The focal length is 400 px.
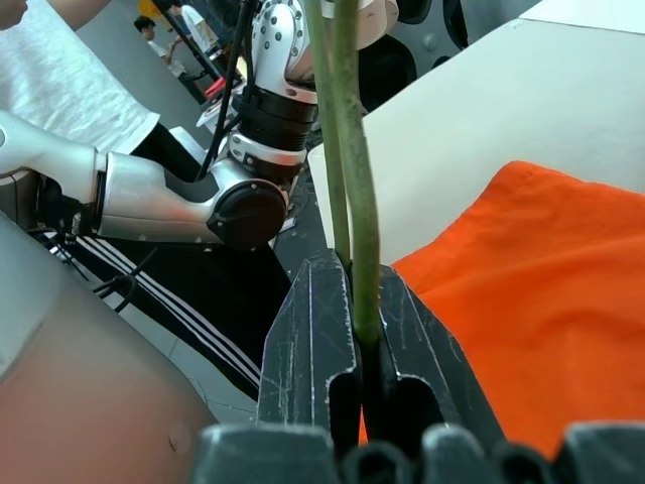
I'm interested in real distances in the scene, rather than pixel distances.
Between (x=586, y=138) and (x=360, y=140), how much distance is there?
0.397 metres

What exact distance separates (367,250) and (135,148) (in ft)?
2.446

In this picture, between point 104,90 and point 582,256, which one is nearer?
point 582,256

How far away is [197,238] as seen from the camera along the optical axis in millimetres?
341

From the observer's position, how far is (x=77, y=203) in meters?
0.288

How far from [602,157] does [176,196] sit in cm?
36.3

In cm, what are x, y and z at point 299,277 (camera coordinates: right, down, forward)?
(-0.3, 0.7, 7.8)

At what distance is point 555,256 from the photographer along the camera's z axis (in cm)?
27.6

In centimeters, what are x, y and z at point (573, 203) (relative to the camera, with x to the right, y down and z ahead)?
(19.4, -2.7, 29.7)

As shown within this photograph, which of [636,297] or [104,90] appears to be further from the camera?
[104,90]

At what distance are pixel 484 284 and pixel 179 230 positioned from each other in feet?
0.797

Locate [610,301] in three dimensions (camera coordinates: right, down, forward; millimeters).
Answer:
(179, 38, 240)

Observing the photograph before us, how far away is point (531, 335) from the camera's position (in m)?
0.254

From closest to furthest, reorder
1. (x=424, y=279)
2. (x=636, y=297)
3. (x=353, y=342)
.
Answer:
1. (x=353, y=342)
2. (x=636, y=297)
3. (x=424, y=279)

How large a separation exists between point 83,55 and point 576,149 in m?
0.787

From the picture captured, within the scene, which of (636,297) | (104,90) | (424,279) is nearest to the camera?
(636,297)

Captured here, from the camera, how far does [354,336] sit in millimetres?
64

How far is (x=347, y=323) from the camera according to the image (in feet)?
0.214

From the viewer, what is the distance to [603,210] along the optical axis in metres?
0.282

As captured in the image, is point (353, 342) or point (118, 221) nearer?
point (353, 342)

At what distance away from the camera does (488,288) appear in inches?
11.40

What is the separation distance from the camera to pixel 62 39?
69.6 centimetres

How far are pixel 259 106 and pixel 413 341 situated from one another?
0.890 ft
